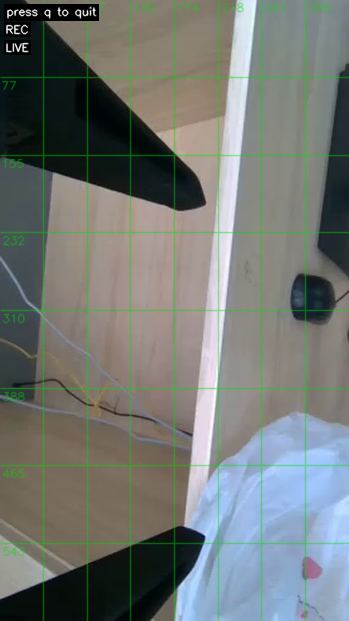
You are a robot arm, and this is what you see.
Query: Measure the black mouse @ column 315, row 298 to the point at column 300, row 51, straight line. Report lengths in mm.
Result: Close to 231 millimetres.
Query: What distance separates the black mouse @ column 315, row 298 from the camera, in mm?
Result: Somewhere near 415 millimetres.
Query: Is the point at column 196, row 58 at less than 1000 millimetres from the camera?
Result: Yep.
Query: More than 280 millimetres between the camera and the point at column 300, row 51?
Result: Yep.
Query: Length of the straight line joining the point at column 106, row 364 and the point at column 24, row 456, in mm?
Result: roughly 350 millimetres
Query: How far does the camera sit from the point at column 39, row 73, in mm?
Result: Its depth is about 74 millimetres.
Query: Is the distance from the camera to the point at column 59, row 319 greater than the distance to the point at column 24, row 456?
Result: Yep.
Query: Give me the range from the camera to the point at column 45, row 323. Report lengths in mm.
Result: Close to 1172 millimetres.
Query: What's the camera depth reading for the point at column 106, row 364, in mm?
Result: Around 1025 millimetres.
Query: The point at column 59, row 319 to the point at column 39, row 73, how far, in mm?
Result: The distance is about 1124 millimetres.
